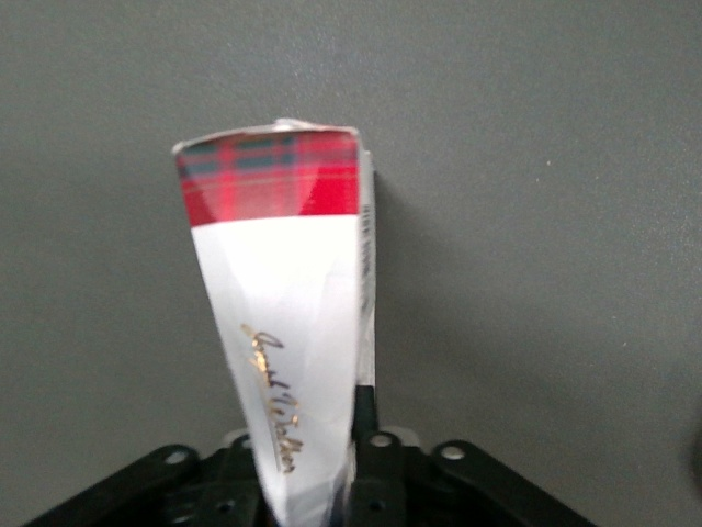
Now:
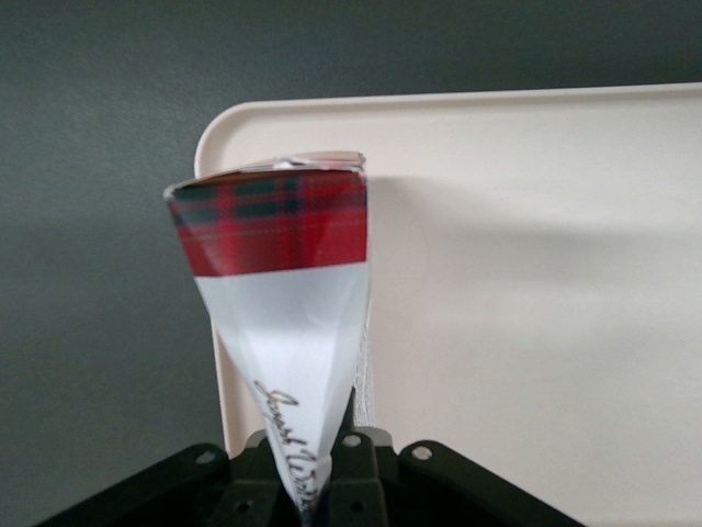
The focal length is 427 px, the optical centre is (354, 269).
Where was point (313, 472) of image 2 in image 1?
moved
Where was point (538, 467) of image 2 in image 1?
out of view
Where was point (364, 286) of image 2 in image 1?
moved
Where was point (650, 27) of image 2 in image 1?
out of view
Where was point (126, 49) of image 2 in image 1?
out of view
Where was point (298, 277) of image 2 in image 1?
moved
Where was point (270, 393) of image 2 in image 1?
moved
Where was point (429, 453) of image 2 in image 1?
on the gripper
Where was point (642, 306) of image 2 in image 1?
out of view
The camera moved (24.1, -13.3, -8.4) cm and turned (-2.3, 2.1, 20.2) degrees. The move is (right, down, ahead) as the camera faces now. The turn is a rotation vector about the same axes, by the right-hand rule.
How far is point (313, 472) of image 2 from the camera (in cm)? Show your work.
Match in image 1: it moved, so can't triangulate
Depth ≈ 10.4 cm
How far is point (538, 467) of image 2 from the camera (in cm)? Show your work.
Match in image 1: out of view, so can't triangulate
Depth ≈ 26.2 cm
